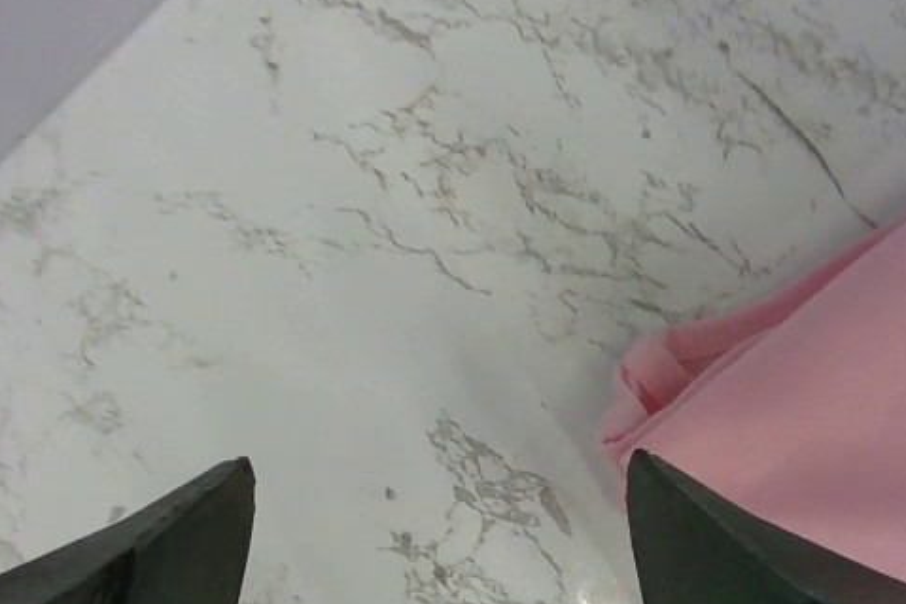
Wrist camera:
Where does the pink cloth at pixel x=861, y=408 sit, left or right, with respect to the gripper? right
How deep is the pink cloth relative to the fingertips, in the gripper's pointing direction (meters)? No need to be exact. 0.04
